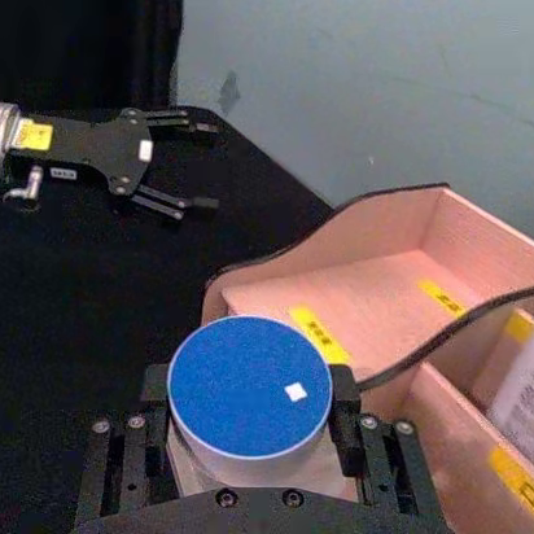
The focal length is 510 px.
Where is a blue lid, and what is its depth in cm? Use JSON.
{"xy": [249, 384], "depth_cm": 14.4}
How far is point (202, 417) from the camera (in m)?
0.139
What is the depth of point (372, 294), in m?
0.341
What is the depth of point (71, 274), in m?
0.457
